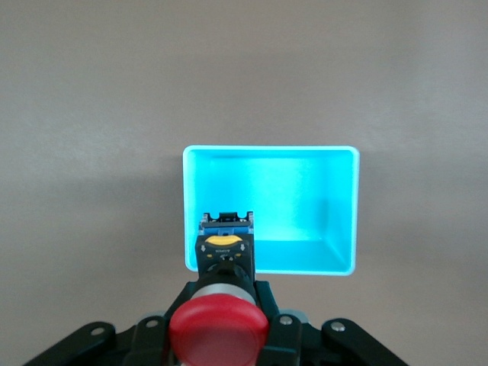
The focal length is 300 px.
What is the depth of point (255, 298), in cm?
12.6
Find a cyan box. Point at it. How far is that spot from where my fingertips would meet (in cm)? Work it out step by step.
Where the fingertips would meet: pixel (227, 298), depth: about 16.4 cm
Cyan box: pixel (271, 263), depth: about 26.3 cm
Forward = object depth - fingertip depth = 26.3 - 16.4 = 9.9 cm
Right of the fingertips: about 3.2 cm
Down from the fingertips: about 0.7 cm
Total distance = sqrt(forward^2 + right^2 + down^2) = sqrt(9.9^2 + 3.2^2 + 0.7^2) = 10.4 cm
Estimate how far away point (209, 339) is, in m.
0.098
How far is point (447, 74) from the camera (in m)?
0.287
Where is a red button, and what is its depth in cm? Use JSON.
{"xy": [219, 329], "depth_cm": 9.9}
